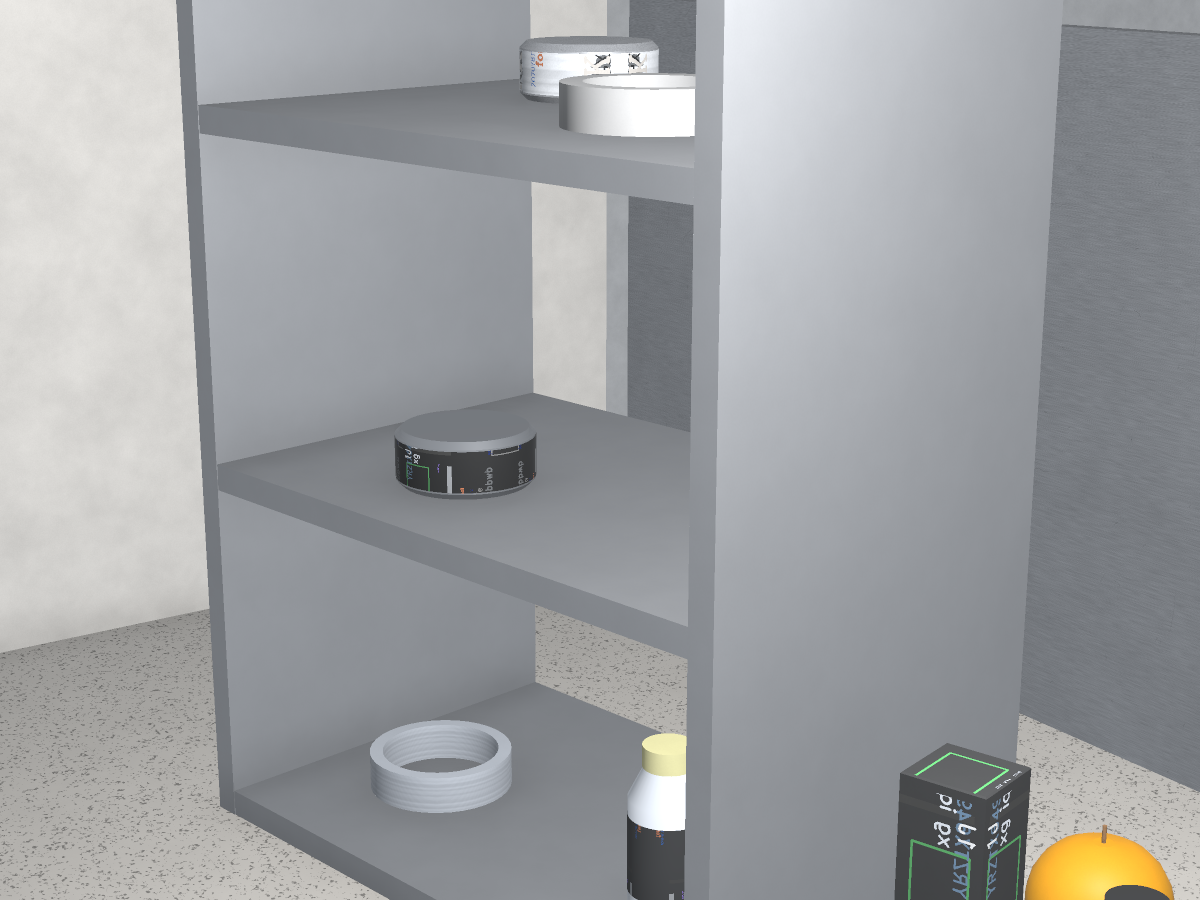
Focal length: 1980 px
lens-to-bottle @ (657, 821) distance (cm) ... 110.4
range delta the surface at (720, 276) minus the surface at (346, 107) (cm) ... -26.1
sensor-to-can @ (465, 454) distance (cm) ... 115.2
